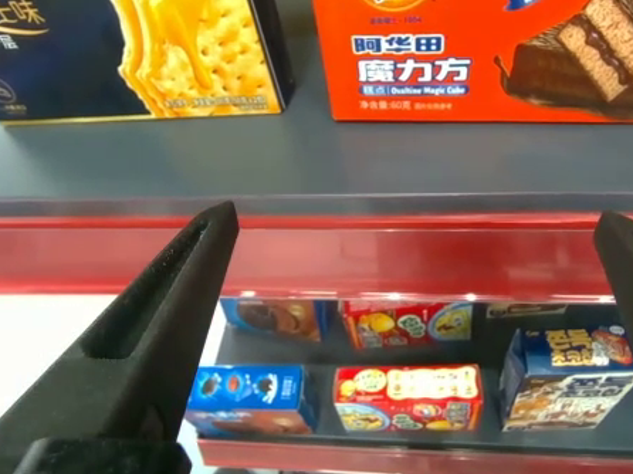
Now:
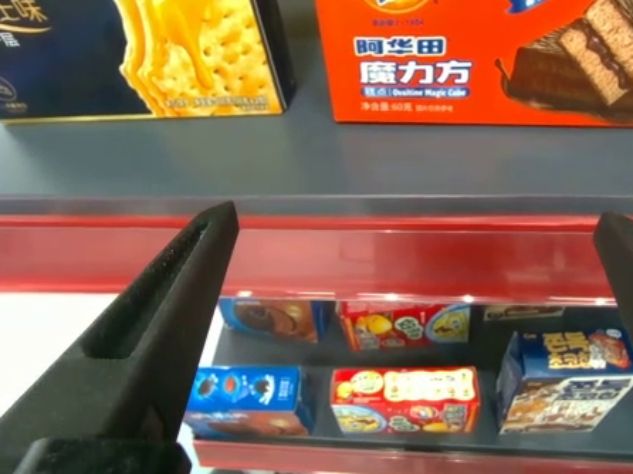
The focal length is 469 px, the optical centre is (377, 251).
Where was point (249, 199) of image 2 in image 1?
[249, 199]
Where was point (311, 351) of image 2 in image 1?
[314, 349]
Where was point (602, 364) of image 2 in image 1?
[605, 361]
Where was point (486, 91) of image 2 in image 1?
[485, 88]
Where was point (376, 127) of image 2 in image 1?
[375, 125]
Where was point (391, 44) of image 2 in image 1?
[388, 42]
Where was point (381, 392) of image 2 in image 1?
[384, 390]
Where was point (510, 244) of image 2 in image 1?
[510, 242]
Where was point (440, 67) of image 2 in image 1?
[439, 65]
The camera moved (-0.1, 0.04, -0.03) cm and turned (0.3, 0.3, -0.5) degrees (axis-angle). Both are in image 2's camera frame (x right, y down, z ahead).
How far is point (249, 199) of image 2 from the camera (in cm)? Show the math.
Match in image 1: (249, 199)
Lens distortion: small
With the camera's turn undone = (249, 199) rotated by (-0.3, -0.3, 0.5) degrees = (247, 200)
Shift in x = 247 − 249 = -2 px, too small to triangulate
Estimated depth ≈ 20.7 cm
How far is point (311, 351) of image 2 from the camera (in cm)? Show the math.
Match in image 1: (314, 349)
Lens distortion: small
With the camera's turn undone = (314, 349) rotated by (-0.3, -0.3, 0.5) degrees = (311, 351)
Shift in x = 311 − 311 = 0 px, too small to triangulate
Estimated depth ≈ 57.6 cm
